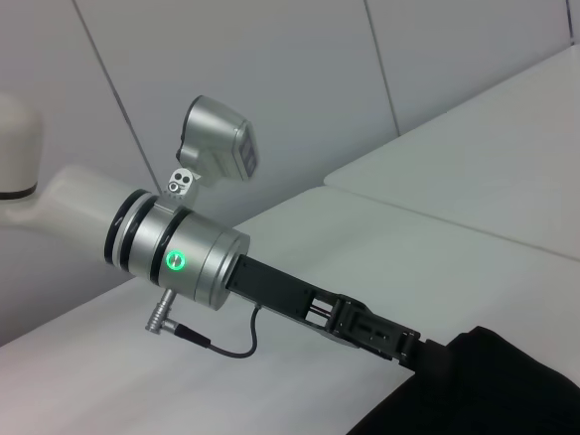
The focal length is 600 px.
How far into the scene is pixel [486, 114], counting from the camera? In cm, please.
94cm
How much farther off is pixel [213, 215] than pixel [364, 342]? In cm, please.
53cm
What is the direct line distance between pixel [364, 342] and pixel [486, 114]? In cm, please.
65cm
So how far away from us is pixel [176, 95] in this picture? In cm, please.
85cm
